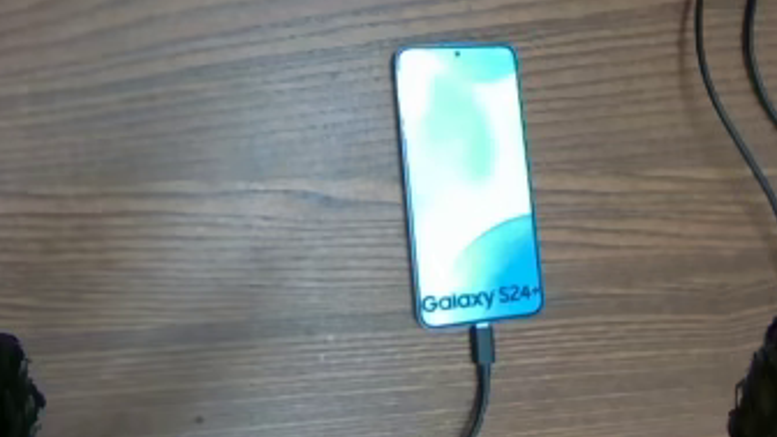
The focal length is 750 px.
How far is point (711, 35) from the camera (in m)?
0.50
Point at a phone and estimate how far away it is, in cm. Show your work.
Position in the image: (461, 126)
Edge pixels: (455, 45), (481, 321)
Span in the image = sqrt((481 - 455)^2 + (321 - 45)^2) = 277 px
True span ≈ 15.7 cm
Distance = focal length * true span / span in the image = 750 * 15.7 / 277 = 42.5 cm
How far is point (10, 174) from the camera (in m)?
0.37
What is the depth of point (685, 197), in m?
0.48
